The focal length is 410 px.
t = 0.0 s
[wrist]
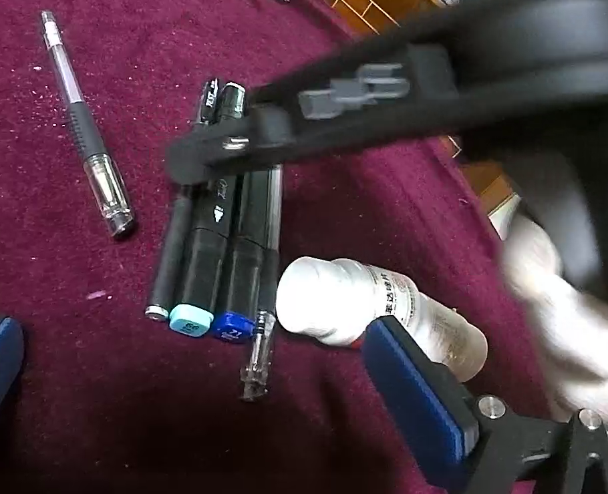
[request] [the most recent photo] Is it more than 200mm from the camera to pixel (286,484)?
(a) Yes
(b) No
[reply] (b)
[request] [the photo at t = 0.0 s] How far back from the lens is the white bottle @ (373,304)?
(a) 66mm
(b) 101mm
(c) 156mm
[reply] (c)
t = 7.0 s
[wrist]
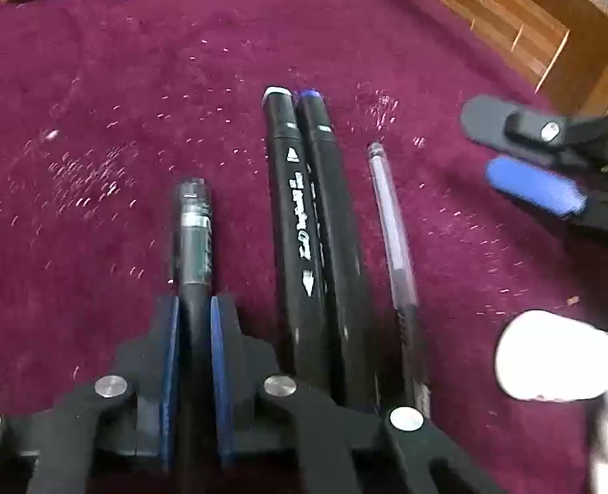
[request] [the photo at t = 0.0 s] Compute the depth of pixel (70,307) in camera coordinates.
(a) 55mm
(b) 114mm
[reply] (b)
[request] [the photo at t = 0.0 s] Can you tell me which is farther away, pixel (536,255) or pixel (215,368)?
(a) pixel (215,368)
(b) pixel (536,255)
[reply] (a)
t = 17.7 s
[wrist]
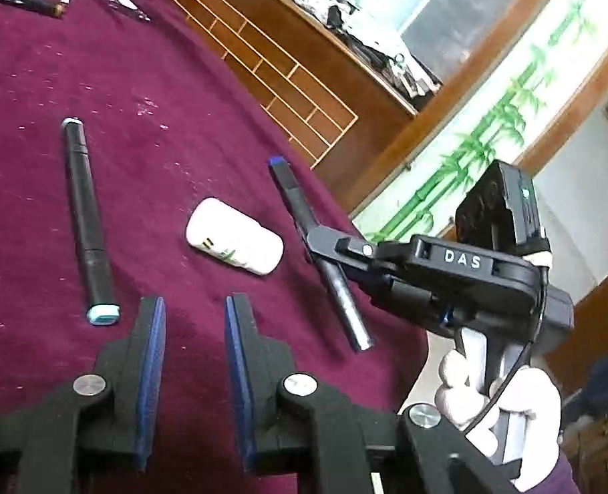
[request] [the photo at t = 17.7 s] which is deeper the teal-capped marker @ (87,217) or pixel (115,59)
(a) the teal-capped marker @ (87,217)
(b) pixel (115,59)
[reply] (b)
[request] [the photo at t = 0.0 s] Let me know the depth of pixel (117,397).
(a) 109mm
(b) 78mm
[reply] (a)
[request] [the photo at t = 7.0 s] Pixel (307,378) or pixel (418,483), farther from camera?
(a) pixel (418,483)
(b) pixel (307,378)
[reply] (b)
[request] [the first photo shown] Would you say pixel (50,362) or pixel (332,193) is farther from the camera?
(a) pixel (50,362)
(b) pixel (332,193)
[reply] (b)
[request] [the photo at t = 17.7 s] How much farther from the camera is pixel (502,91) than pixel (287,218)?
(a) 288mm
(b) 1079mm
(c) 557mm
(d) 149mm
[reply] (c)
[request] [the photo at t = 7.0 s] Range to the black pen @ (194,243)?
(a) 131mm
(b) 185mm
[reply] (a)
